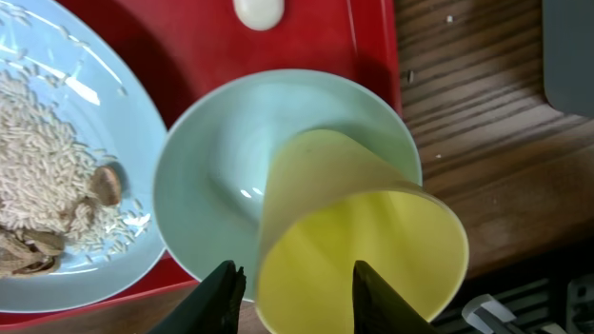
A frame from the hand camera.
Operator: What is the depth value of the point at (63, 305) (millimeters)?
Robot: approximately 183 mm
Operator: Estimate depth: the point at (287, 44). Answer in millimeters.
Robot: approximately 151 mm
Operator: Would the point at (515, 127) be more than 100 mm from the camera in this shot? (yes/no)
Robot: yes
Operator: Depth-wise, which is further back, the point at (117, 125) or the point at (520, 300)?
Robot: the point at (520, 300)
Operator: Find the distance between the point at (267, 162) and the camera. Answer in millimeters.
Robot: approximately 171 mm
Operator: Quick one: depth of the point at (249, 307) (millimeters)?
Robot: approximately 232 mm
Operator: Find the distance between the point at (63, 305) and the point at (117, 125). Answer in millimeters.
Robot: approximately 119 mm
